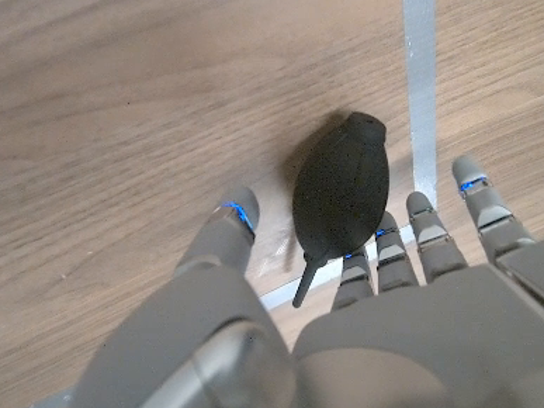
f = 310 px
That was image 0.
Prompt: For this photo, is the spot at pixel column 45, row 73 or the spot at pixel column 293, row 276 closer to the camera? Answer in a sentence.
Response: Between the spot at pixel column 293, row 276 and the spot at pixel column 45, row 73, the nearer to the camera turns out to be the spot at pixel column 45, row 73.

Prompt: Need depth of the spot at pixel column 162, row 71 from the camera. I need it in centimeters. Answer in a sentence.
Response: Along the camera's viewing axis, the spot at pixel column 162, row 71 is 15.5 cm out.

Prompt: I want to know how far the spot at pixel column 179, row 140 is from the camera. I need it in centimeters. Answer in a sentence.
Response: In this image, the depth of the spot at pixel column 179, row 140 is roughly 17.4 cm.

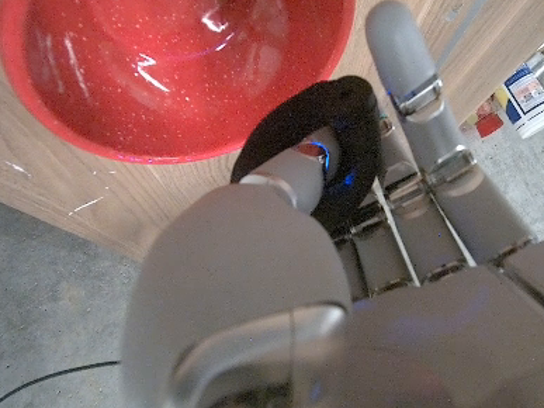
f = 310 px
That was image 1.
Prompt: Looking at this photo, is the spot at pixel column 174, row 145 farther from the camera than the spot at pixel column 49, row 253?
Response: nope

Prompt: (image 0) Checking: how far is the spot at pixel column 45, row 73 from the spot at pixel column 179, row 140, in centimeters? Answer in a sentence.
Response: Measured point to point, the spot at pixel column 45, row 73 and the spot at pixel column 179, row 140 are 5.6 cm apart.

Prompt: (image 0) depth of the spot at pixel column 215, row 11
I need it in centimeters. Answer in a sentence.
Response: The camera sees the spot at pixel column 215, row 11 at a depth of 14.5 cm.

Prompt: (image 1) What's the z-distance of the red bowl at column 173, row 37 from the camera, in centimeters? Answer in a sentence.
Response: The depth of the red bowl at column 173, row 37 is 20.7 cm.

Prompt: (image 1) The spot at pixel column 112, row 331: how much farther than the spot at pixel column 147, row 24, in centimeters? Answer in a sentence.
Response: Relative to the spot at pixel column 147, row 24, the spot at pixel column 112, row 331 is further back by 62.1 cm.

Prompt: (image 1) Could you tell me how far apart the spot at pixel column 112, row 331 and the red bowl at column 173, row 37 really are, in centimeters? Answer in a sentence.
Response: The Euclidean distance from the spot at pixel column 112, row 331 to the red bowl at column 173, row 37 measures 78.0 cm.

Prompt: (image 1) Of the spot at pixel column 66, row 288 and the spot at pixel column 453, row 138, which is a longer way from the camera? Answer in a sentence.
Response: Of the pair the spot at pixel column 66, row 288 and the spot at pixel column 453, row 138, the one farther out is the spot at pixel column 66, row 288.

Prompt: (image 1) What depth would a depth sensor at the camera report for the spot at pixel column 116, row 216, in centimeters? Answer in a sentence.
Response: In camera coordinates, the spot at pixel column 116, row 216 has a depth of 38.9 cm.

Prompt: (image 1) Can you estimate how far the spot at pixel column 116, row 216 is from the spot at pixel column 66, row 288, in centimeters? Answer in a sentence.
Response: The spot at pixel column 116, row 216 lies at a distance from the spot at pixel column 66, row 288 of about 57.5 cm.

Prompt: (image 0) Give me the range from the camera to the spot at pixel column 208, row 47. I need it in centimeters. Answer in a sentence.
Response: The depth of the spot at pixel column 208, row 47 is 15.3 cm.

